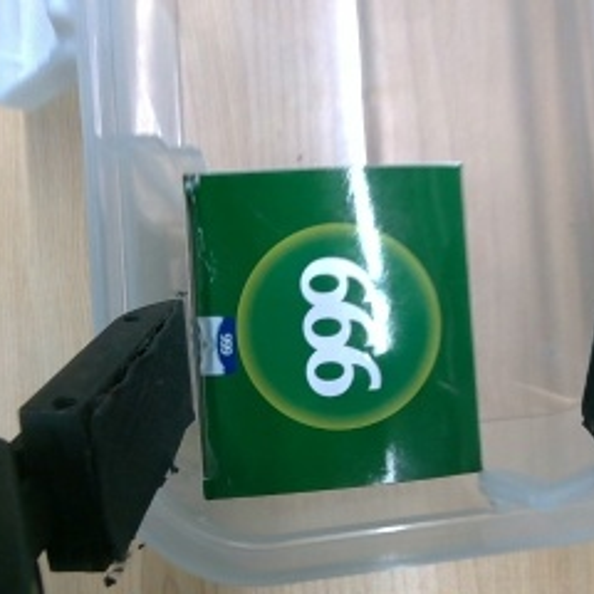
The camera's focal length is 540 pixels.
How wide must the gripper open to fit around the green box, in m? Reply in plain English.
Answer: My estimate is 0.071 m.
Guess how far the green box is from the lens. Give it in m. Reply in plain English.
Answer: Roughly 0.142 m from the viewpoint.
